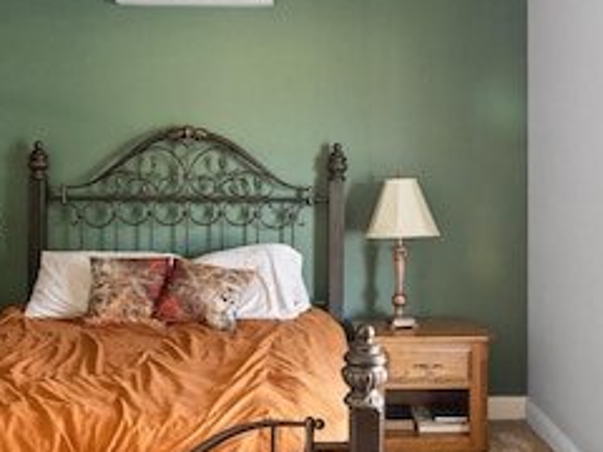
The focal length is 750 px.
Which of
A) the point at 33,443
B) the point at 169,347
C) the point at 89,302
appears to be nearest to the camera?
the point at 33,443

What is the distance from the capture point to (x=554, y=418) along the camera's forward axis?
3.62 metres

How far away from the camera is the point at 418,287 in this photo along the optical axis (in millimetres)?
3978

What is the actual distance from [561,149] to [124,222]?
7.22 ft

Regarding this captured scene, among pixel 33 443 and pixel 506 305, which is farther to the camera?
pixel 506 305

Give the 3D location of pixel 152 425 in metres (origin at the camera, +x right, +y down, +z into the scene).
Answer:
(-0.39, 0.52, 2.03)

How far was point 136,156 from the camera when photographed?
3913mm

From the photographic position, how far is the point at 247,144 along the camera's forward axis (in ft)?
12.8

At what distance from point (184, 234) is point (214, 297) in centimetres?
68

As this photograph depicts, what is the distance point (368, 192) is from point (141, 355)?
164cm

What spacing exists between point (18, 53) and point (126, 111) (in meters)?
0.65

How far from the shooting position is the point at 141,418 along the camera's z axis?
208 cm

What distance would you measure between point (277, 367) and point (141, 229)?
1597 mm

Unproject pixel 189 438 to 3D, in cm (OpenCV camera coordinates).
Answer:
(-28, 53, 197)

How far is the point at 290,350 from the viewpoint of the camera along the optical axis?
9.37 feet

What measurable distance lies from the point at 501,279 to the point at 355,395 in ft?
8.03

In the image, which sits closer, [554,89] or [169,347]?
[169,347]

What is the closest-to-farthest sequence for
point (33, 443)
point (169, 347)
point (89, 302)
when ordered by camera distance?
point (33, 443) < point (169, 347) < point (89, 302)

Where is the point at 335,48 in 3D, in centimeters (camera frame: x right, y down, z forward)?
(18, -94, 387)

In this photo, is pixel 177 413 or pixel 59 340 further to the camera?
pixel 59 340

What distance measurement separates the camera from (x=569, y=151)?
3343 millimetres

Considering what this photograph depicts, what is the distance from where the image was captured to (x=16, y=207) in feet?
12.9

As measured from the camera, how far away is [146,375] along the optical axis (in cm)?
248
